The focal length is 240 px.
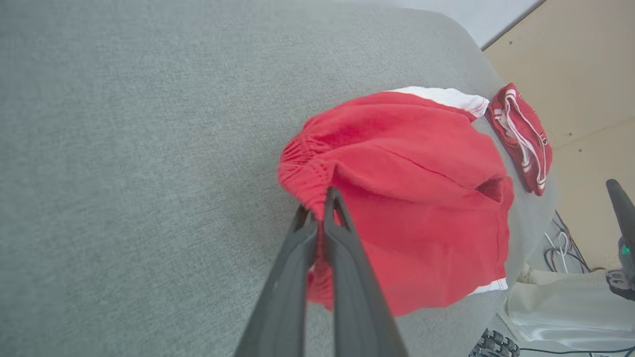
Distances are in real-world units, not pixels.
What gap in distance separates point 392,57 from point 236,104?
0.255 m

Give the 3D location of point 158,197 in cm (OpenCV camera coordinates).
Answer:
(-10.4, 0.6, 15.6)

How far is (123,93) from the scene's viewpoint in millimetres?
173

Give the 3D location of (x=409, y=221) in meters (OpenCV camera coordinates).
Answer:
(0.079, 0.029, 0.208)

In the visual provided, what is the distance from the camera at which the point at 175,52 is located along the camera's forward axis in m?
0.207

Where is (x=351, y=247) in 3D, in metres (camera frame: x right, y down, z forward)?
(0.011, 0.019, 0.076)

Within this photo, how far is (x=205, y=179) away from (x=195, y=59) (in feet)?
0.392

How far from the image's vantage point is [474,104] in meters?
0.344

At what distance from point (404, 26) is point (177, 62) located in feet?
1.273

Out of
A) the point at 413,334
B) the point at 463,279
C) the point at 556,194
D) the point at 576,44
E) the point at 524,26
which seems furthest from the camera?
the point at 524,26

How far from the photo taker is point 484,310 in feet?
0.863

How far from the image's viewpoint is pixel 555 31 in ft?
2.737

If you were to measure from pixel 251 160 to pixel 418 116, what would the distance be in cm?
15.8

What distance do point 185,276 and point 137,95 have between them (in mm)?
140

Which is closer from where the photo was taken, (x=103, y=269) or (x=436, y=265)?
(x=103, y=269)

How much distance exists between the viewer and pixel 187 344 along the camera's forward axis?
13.7 centimetres

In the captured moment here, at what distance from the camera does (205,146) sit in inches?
7.14

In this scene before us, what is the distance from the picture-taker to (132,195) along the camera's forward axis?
15.0 cm

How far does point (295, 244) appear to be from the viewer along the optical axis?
0.078m

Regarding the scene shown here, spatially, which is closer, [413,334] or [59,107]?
[59,107]

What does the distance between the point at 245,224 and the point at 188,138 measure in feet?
0.255

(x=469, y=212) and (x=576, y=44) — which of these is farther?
(x=576, y=44)

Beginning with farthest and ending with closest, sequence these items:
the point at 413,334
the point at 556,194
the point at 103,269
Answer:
the point at 556,194, the point at 413,334, the point at 103,269
